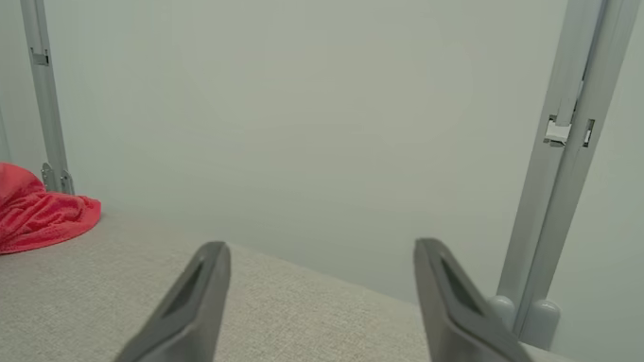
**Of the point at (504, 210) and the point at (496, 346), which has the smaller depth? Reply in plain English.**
Between the point at (504, 210) and the point at (496, 346), the one closer to the camera is the point at (496, 346).

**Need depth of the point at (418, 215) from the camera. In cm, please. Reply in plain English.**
The depth of the point at (418, 215) is 67.0cm.

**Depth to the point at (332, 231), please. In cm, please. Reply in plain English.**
The image puts the point at (332, 231) at a depth of 74.5cm.

